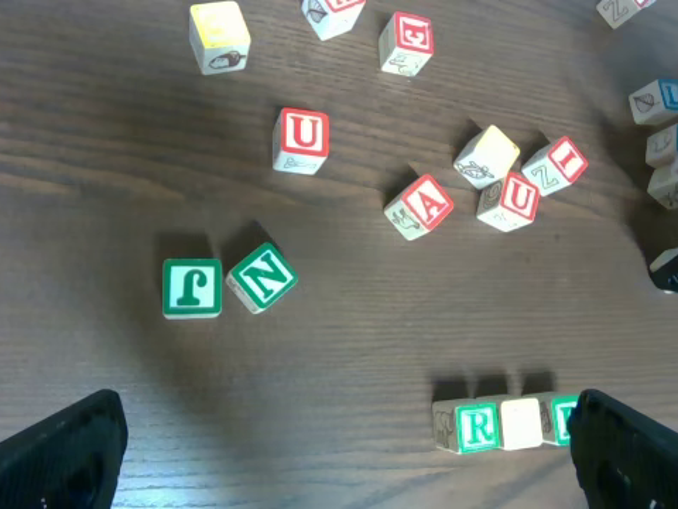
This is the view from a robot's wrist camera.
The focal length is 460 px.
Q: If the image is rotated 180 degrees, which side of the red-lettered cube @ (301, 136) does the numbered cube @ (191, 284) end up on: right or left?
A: right
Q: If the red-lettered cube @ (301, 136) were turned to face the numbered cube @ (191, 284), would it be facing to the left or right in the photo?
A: left
